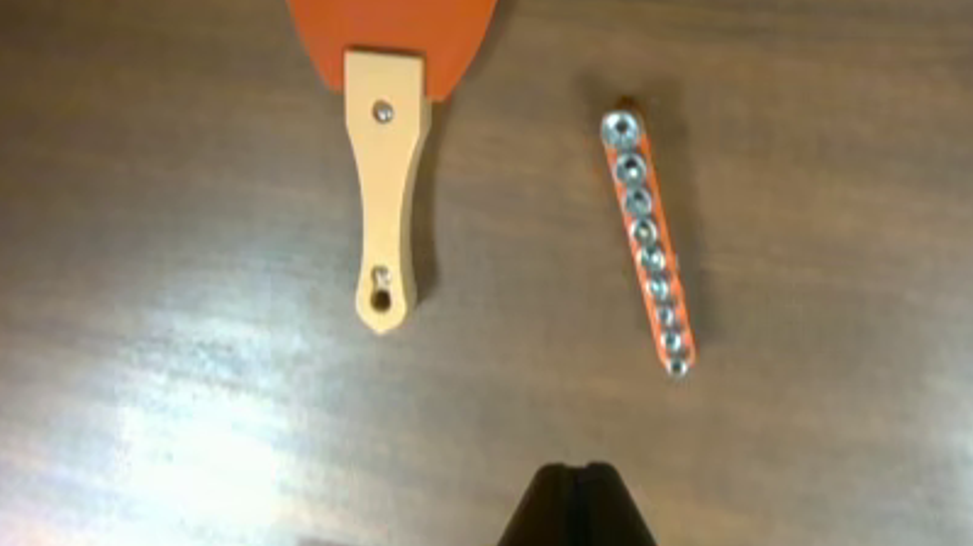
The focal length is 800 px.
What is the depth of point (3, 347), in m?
0.43
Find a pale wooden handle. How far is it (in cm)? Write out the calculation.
Location: (384, 76)
Edge pixels: (384, 55), (399, 325)
Span in pixels = sqrt((399 - 384)^2 + (325 - 55)^2) = 270 px
Actual span: about 12.2 cm
Distance from the camera = focal length * actual span / span in pixels = 800 * 12.2 / 270 = 36.1 cm
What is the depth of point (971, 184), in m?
0.33
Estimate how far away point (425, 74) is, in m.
0.33
